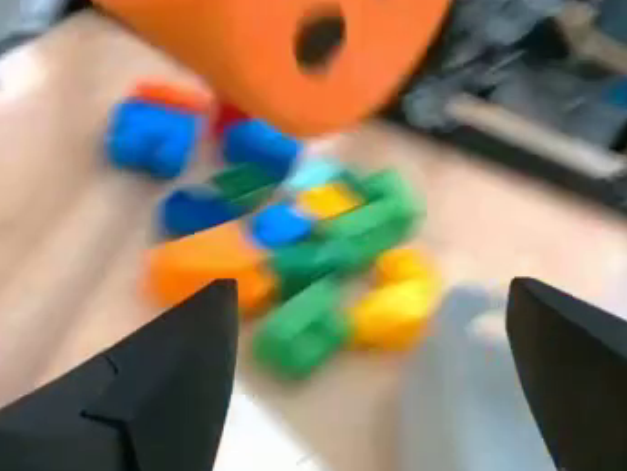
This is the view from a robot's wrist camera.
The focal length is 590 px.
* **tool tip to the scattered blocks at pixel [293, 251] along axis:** 26.0 cm
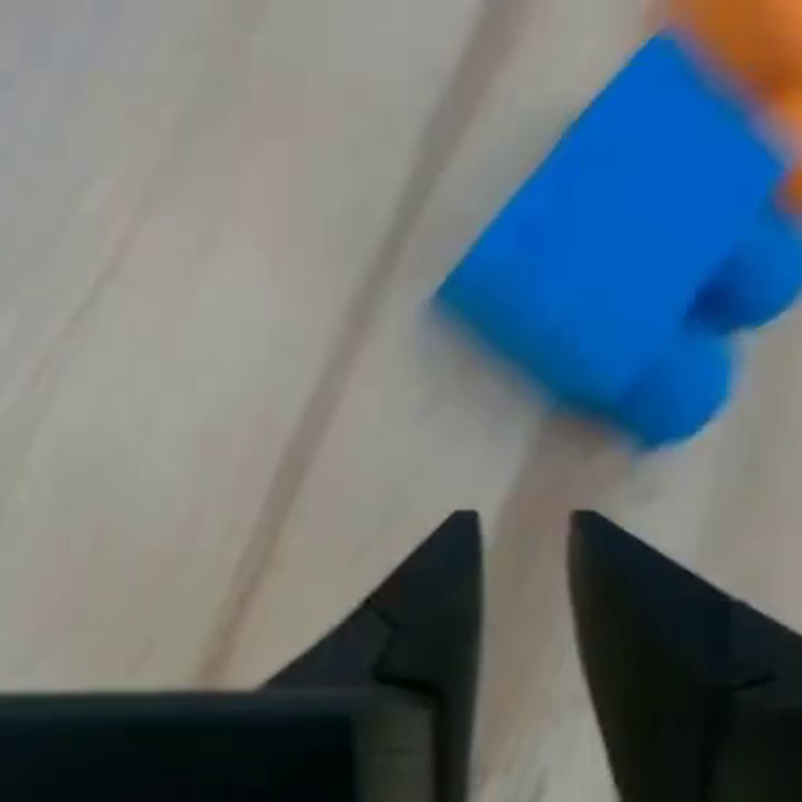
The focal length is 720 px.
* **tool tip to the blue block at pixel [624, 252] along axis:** 4.2 cm
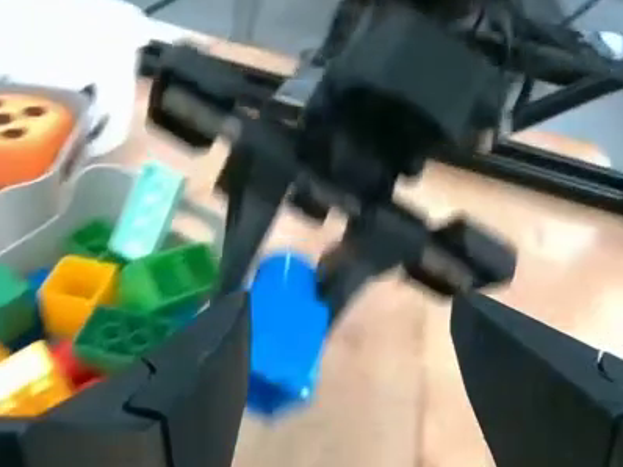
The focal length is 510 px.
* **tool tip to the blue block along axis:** 6.8 cm
